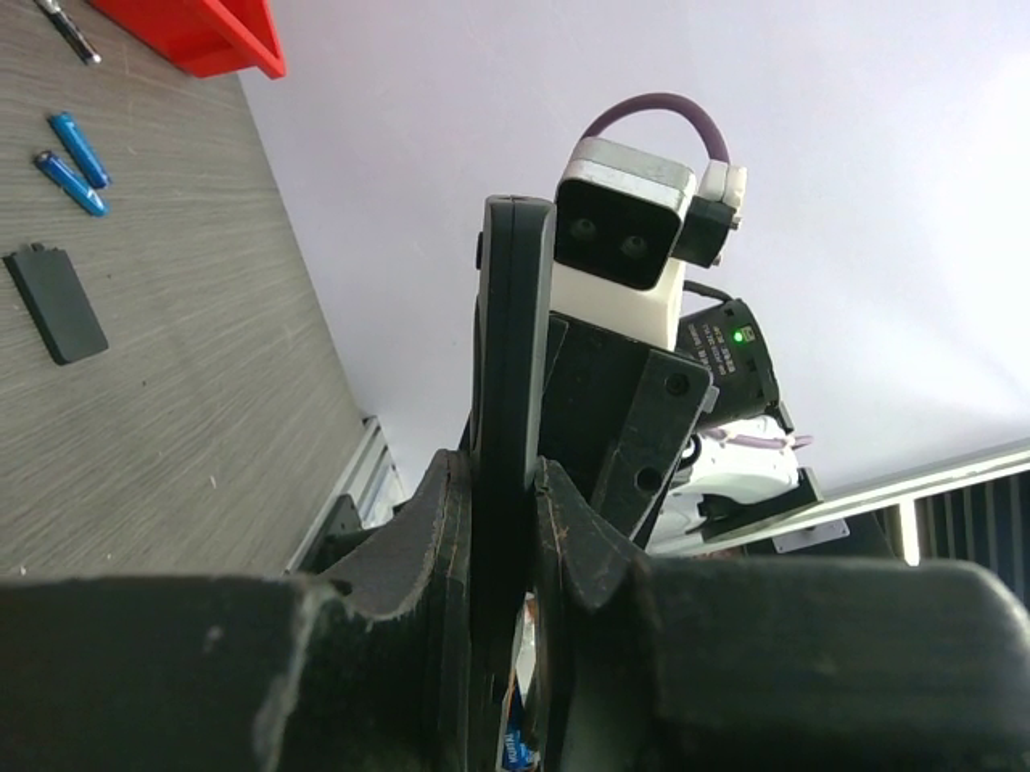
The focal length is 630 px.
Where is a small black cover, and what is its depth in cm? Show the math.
Location: (52, 290)
Opposite edges: (30, 246), (84, 358)
Size in pixels = √((84 - 30)² + (358 - 246)²) = 124 px
Real size ≈ 5.9 cm
Distance from the camera = focal length · real size / size in pixels = 630 · 5.9 / 124 = 30.0 cm
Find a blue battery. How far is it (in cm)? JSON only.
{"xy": [61, 124], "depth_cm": 35.1}
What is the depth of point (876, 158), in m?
0.758
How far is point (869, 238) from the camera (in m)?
0.786
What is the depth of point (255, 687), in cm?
3.0
